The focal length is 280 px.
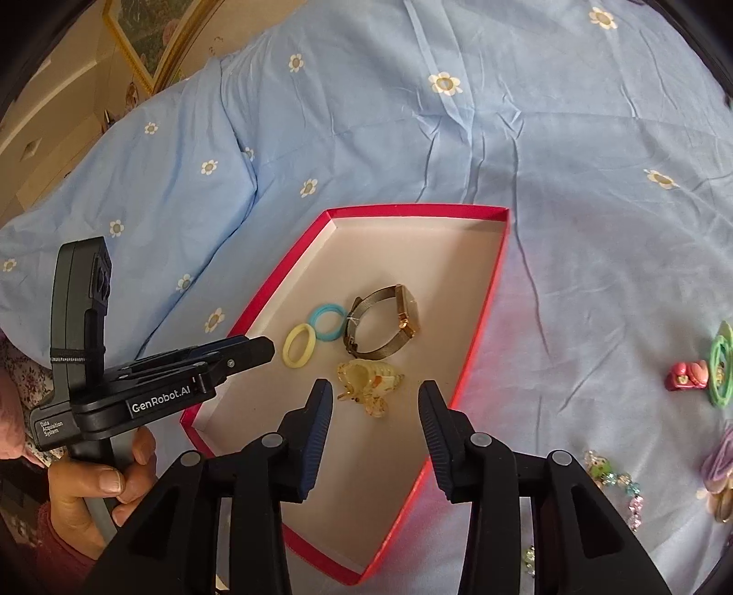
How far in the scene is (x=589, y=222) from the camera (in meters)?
0.19

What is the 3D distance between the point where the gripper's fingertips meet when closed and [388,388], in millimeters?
49

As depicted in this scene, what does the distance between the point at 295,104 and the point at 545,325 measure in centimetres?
61.3

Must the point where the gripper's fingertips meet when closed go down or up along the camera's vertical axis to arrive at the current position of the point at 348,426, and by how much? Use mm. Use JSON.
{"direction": "down", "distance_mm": 39}

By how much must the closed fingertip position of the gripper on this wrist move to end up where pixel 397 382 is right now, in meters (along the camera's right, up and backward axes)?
(0.016, -0.008, -0.053)

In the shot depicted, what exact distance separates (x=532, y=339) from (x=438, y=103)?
365 mm

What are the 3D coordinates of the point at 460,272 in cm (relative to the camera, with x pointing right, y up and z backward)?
(7.1, 3.4, -22.0)

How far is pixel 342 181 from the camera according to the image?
0.46m

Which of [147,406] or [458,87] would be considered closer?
[147,406]

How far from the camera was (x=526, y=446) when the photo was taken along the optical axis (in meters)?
0.12

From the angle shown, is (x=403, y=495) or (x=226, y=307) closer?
(x=403, y=495)

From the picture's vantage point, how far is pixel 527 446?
125mm

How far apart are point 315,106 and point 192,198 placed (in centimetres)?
39.2

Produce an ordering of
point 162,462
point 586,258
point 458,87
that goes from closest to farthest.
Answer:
point 586,258 < point 162,462 < point 458,87

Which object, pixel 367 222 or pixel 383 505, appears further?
pixel 367 222

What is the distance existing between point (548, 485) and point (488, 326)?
0.460 feet

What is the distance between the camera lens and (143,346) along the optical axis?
480 mm

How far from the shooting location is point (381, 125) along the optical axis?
397 mm

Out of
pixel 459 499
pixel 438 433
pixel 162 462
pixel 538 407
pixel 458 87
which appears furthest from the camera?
pixel 458 87

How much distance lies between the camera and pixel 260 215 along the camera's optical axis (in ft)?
1.91

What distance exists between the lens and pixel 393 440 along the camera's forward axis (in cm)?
16.1

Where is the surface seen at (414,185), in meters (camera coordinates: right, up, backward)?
(0.061, 0.187, -0.377)

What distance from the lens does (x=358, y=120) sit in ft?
1.36

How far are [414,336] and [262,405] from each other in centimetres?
13.9

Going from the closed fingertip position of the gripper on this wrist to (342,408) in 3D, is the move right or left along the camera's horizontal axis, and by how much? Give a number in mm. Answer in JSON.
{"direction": "left", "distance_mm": 22}

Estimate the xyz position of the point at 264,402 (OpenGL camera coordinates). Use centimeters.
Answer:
(-9.2, -7.5, -21.9)
